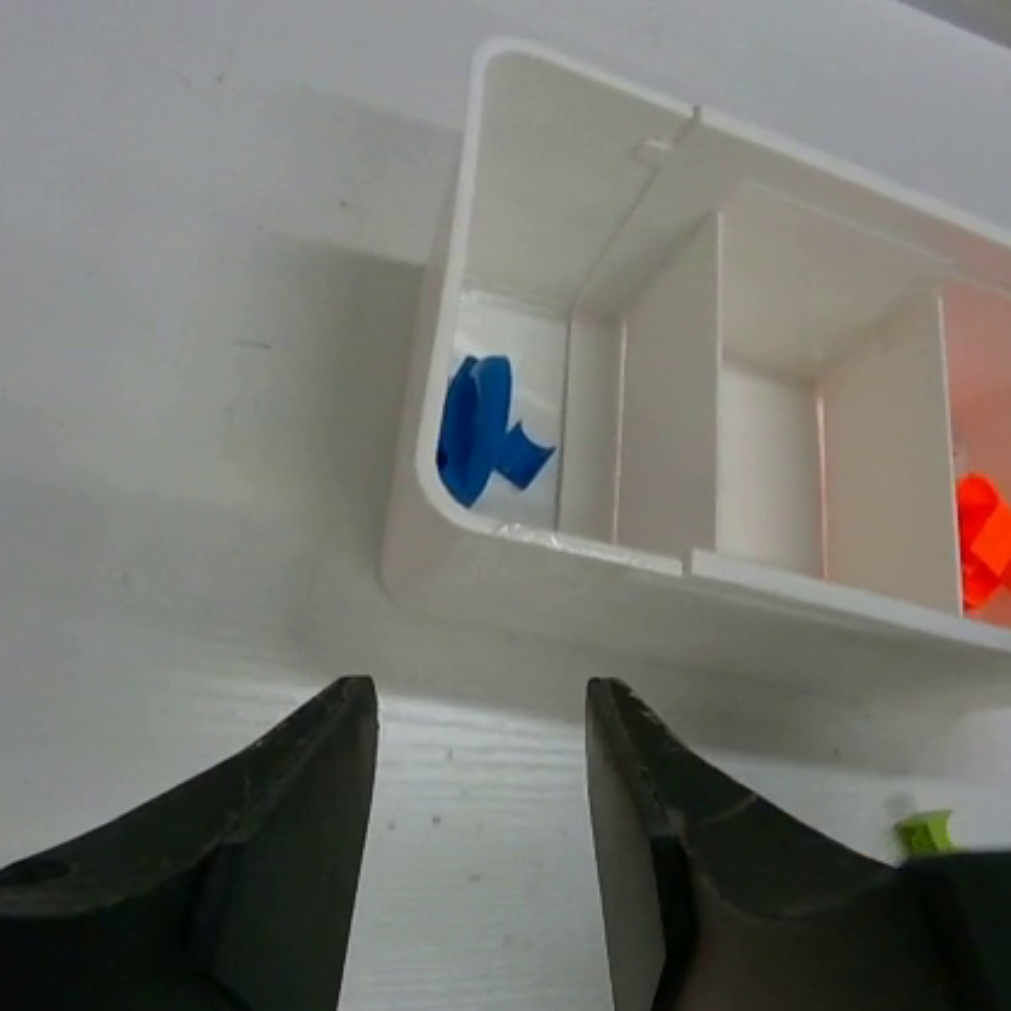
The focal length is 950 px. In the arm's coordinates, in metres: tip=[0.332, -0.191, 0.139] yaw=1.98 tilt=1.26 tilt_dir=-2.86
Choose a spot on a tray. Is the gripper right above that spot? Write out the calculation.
Tray: at (526, 562)
Where the gripper would land: (337, 803)
Gap right in the picture ≈ 0.027 m
Gap up in the picture ≈ 0.048 m
Picture right, in the arm's axes = (cos(yaw), sin(yaw)) = (cos(1.98), sin(1.98)) = (-0.398, 0.917)
Picture up, in the arm's axes = (-sin(yaw), cos(yaw)) = (-0.917, -0.398)
Move = gap right × picture right + gap up × picture up = 0.027 × (-0.398, 0.917) + 0.048 × (-0.917, -0.398) = (-0.055, 0.006) m
New position = tip + move = (0.332, -0.191) + (-0.055, 0.006) = (0.277, -0.185) m
Distance to move = √((-0.055)² + 0.006²) = 0.055 m
Lined up (within 0.02 m)? 0.055 ≥ 0.02, so no
